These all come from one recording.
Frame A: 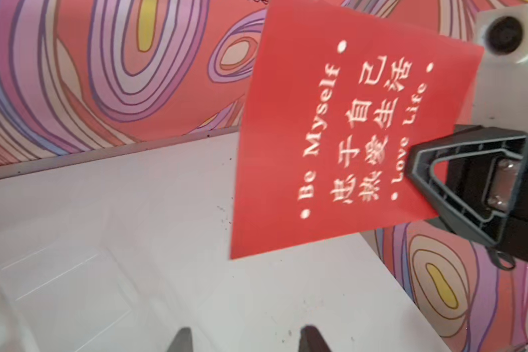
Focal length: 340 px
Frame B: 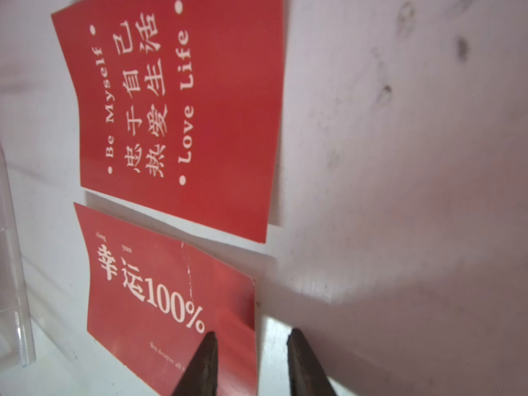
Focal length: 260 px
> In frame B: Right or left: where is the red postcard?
left
